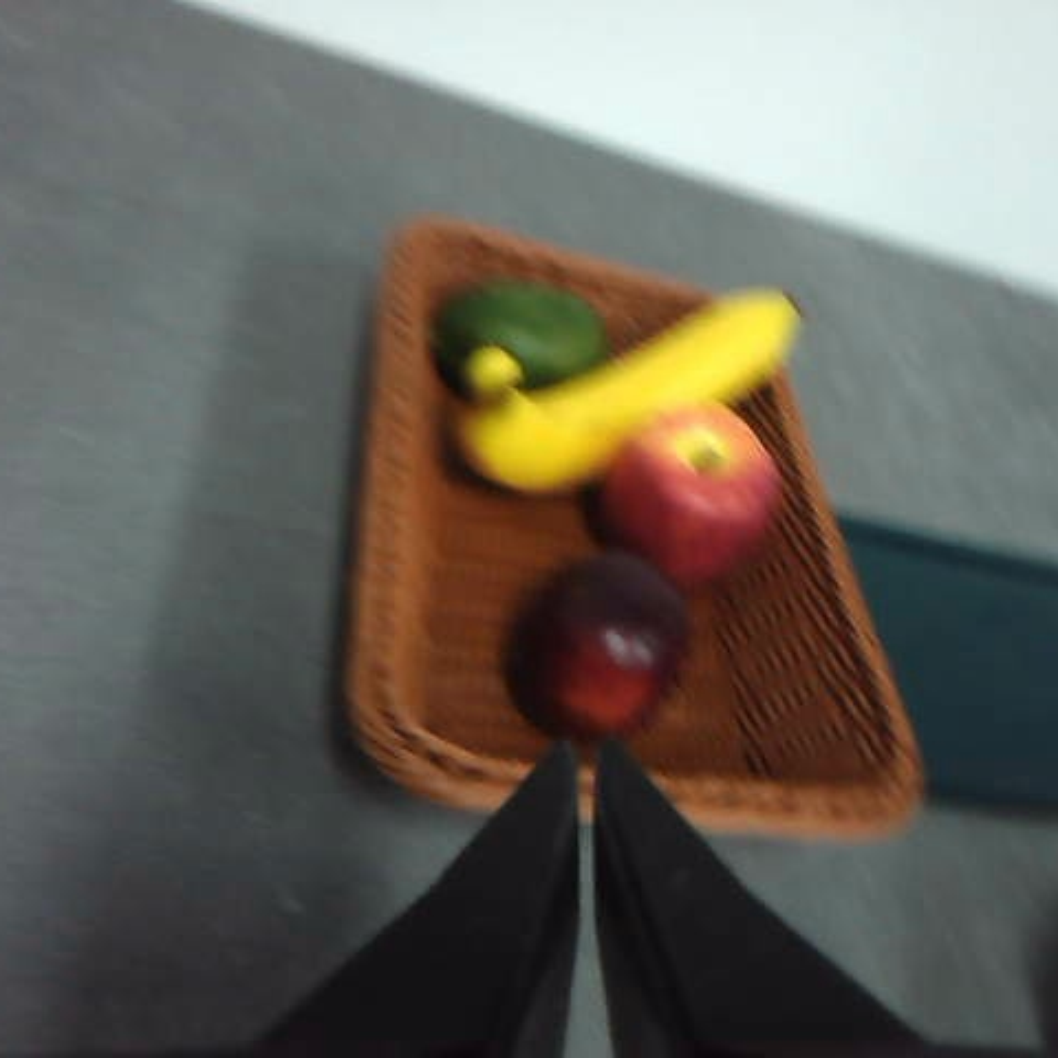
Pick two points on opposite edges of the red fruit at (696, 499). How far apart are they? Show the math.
Physical size ≈ 6.4 cm
Opposite edges: (638, 437), (748, 554)
Size in pixels = sqrt((748 - 638)^2 + (554 - 437)^2) = 161 px
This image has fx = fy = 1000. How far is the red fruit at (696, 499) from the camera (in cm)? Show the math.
Depth = focal length * physical size / size in pixels = 1000 * 6.4 / 161 = 39.8 cm
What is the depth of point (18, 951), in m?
0.266
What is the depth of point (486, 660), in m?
0.373
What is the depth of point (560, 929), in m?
0.100
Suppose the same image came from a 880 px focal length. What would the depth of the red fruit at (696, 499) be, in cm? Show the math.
Depth = focal length * physical size / size in pixels = 880 * 6.4 / 161 = 35.0 cm
